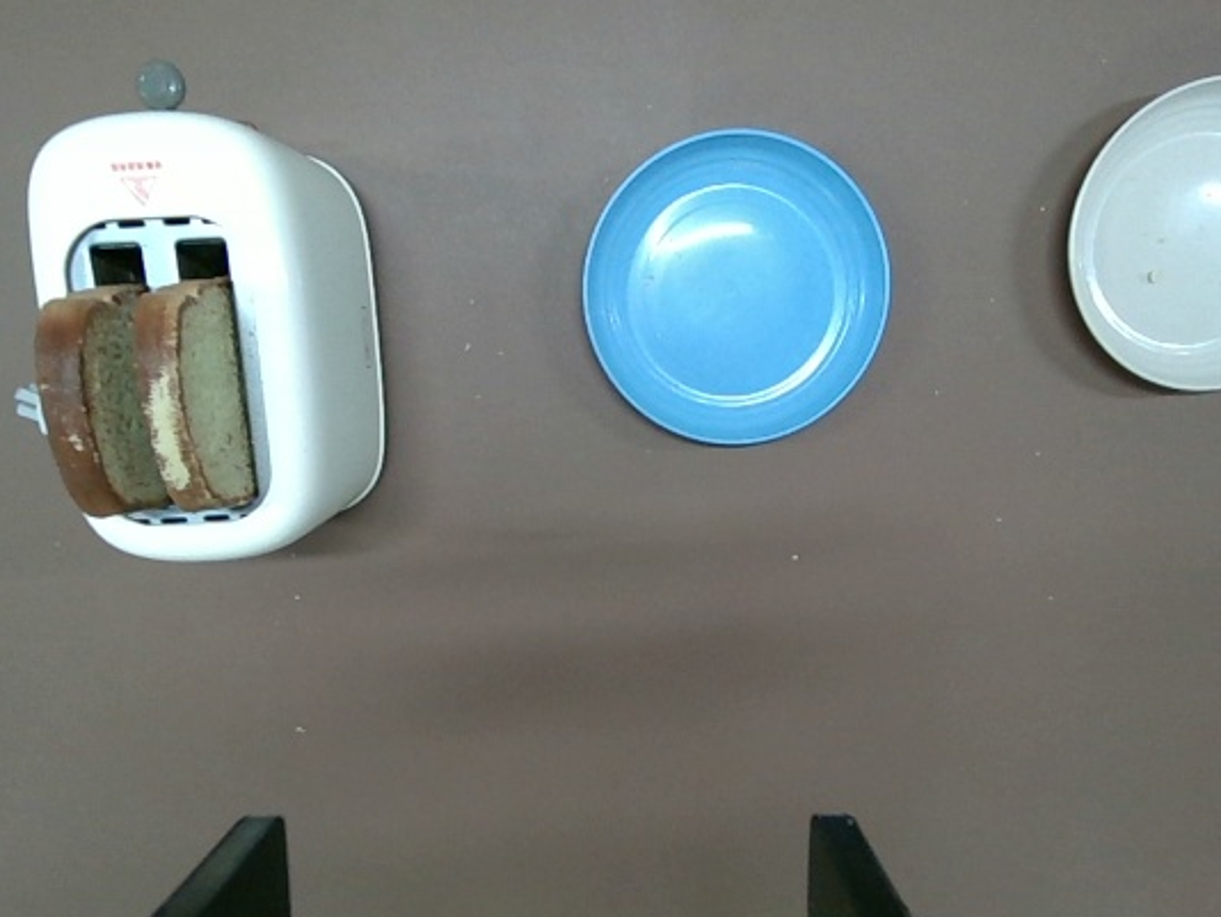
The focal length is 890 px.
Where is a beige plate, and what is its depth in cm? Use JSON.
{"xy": [1206, 232], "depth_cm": 58.4}
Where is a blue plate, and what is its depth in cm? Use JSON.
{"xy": [737, 284], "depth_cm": 58.3}
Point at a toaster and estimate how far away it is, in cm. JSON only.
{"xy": [314, 328], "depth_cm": 45.2}
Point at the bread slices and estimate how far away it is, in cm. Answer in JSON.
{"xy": [147, 394], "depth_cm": 37.2}
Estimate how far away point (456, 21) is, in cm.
55.3
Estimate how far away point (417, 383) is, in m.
0.598
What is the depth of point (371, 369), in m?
0.563
